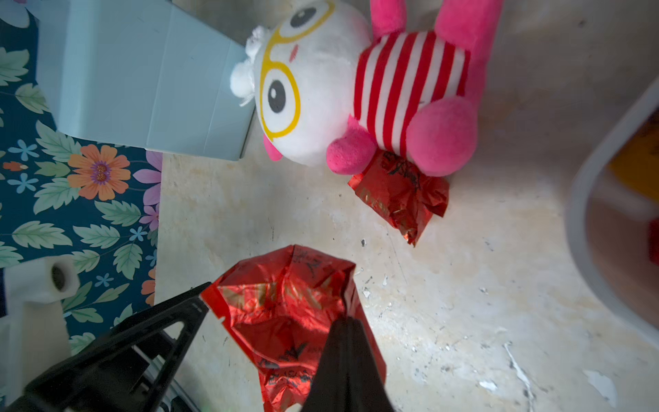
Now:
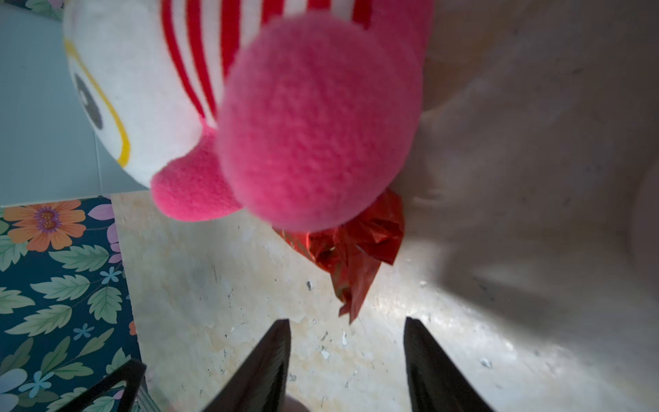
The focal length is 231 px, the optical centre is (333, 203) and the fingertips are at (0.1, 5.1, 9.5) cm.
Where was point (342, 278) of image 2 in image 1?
[408, 226]
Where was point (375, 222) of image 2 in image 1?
[436, 193]
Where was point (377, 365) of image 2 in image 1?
[408, 298]
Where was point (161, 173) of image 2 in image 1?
[335, 143]
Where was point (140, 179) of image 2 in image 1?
[286, 146]
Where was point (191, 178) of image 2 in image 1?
[352, 148]
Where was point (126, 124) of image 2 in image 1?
[303, 113]
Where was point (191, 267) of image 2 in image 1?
[247, 228]
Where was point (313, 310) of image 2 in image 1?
[363, 261]
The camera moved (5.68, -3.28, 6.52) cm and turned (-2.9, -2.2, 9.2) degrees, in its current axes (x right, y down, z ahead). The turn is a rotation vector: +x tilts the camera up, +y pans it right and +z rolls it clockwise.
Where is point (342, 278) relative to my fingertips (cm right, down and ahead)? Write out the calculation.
Match in image 1: (408, 226)
Lens distortion: small
With the camera's turn undone = (408, 226) rotated by (2.9, 2.2, -9.2) degrees = (420, 201)
Shift in x = 420 − 342 = 78 px
Pixels from centre = 420 − 333 = 87 px
Depth = (focal length × move right − pixels from centre × move ahead) / shift = (231 × 5.68 − 87 × 6.52) / 78 = (1312.08 − 567.24) / 78 = 744.84 / 78 = 9.5 cm
Right of the camera ≈ 0.3 cm
Down from the camera ≈ 2.9 cm
From the fingertips = (right, down, depth) − fingertips = (0.3, 2.9, 9.5) − (0.1, 5.1, 9.5) = (0.2, -2.2, 0.0) cm
Is that point where the fingertips would close? no
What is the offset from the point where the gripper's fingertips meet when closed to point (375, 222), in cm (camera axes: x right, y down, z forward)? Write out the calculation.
Match in image 1: (436, 193)
Lens distortion: small
With the camera's turn undone = (436, 193) rotated by (2.9, 2.2, -9.2) degrees = (443, 164)
Shift in x = 443 − 375 = 68 px
Pixels from centre = 443 − 333 = 110 px
Depth = (focal length × move right − pixels from centre × move ahead) / shift = (231 × 5.68 − 110 × 6.52) / 68 = (1312.08 − 717.2) / 68 = 594.88 / 68 = 8.7 cm
Right of the camera = (x − centre x) × depth / focal length = (375 − 333) × 8.7 / 231 = 1.6 cm
Down from the camera = (y − centre y) × depth / focal length = (222 − 203) × 8.7 / 231 = 0.7 cm
From the fingertips = (right, down, depth) − fingertips = (1.6, 0.7, 8.7) − (0.1, 5.1, 9.5) = (1.5, -4.4, -0.8) cm
Is that point where the fingertips would close? no
